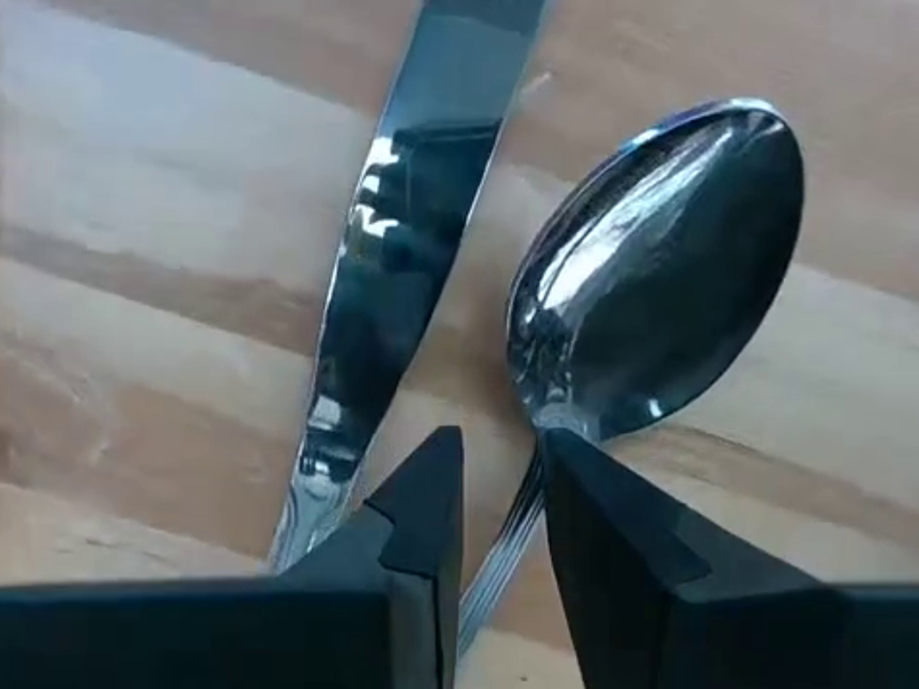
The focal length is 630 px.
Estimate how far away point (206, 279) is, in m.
0.10
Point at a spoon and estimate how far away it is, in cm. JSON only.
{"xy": [662, 252], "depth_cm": 9.6}
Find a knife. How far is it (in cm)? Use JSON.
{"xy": [401, 252], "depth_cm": 10.0}
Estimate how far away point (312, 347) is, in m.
0.11
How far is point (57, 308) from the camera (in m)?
0.10
